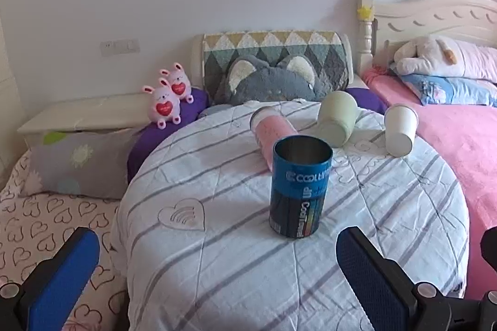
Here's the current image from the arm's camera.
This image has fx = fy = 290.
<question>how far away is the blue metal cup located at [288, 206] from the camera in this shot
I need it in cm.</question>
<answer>about 30.5 cm</answer>
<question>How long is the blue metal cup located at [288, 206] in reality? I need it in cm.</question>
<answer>about 12.3 cm</answer>
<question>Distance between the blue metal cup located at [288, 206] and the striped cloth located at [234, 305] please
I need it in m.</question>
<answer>about 0.122 m</answer>
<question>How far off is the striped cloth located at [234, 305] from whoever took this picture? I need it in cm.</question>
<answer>about 26.1 cm</answer>
